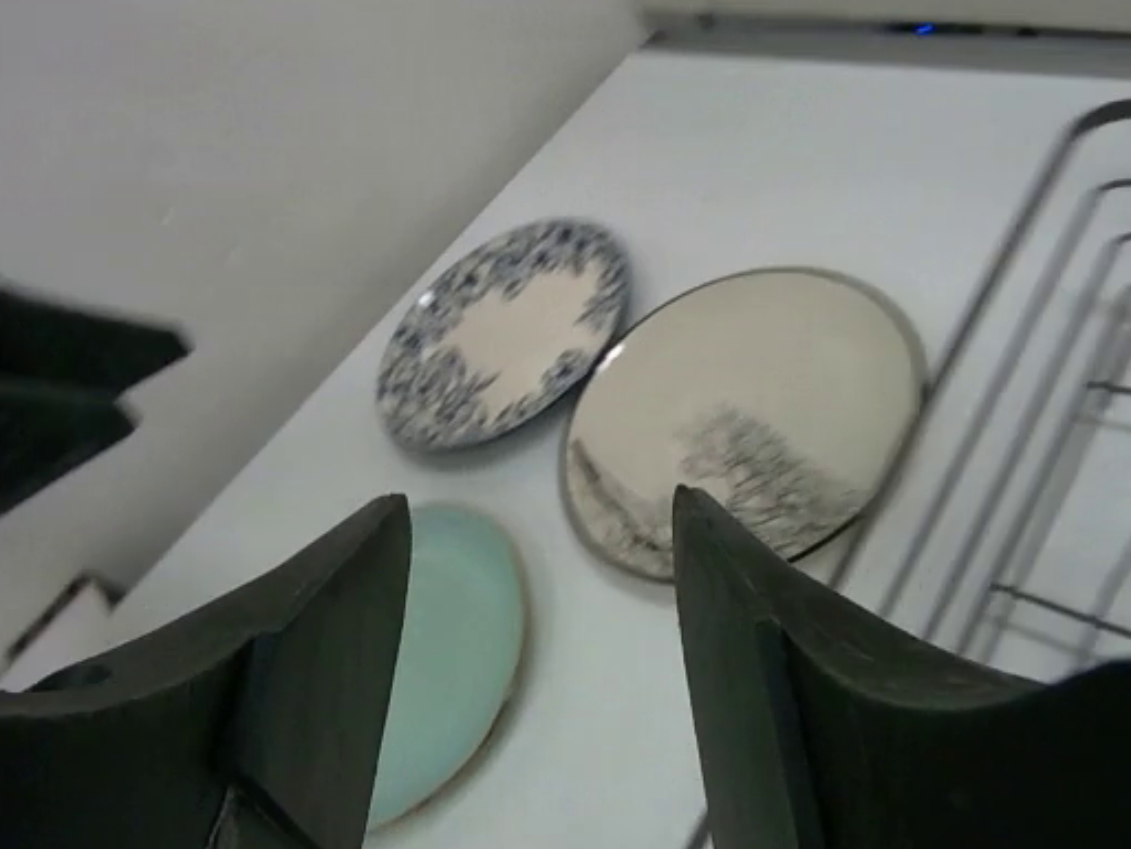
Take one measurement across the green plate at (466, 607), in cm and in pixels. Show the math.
Physical size: about 16.0 cm
Opposite edges: (438, 790), (477, 515)
Apparent size = sqrt((477 - 438)^2 + (790 - 515)^2) = 278 px
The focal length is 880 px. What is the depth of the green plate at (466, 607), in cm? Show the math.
Distance from the camera = focal length * physical size / apparent size = 880 * 16.0 / 278 = 50.6 cm
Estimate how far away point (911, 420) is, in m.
0.438
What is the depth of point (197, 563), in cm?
68.7
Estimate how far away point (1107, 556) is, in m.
0.359
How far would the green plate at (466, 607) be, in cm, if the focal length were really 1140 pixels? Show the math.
Distance from the camera = focal length * physical size / apparent size = 1140 * 16.0 / 278 = 65.6 cm
